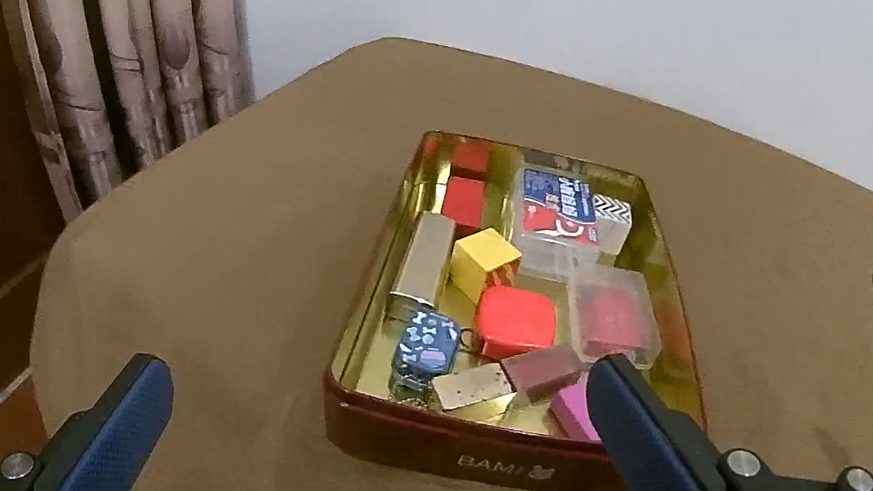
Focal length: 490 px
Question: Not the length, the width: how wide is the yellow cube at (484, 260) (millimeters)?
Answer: approximately 40 millimeters

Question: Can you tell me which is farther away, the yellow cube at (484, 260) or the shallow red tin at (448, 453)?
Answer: the yellow cube

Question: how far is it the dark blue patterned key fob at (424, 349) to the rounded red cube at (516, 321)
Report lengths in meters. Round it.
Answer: approximately 0.06 meters

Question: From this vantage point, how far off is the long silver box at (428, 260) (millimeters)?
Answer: approximately 271 millimeters

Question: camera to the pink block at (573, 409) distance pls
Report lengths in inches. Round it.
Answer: approximately 8 inches

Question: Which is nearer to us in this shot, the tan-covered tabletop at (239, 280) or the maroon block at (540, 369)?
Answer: the maroon block

